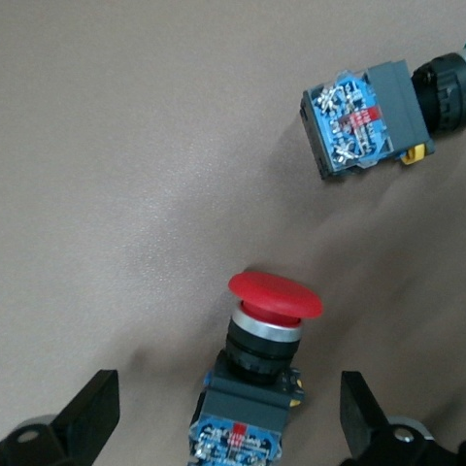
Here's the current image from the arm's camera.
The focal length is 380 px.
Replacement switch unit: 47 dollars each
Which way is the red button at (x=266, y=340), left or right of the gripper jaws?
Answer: Right
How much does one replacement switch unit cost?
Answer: One replacement switch unit costs 47 dollars.
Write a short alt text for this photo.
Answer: Two push-button switch units lie on a plain greyish-beige surface, with black gripper fingers at the bottom of the view.
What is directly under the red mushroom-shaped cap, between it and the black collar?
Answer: A silver ring
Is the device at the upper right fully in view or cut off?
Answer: Cut off by the right edge
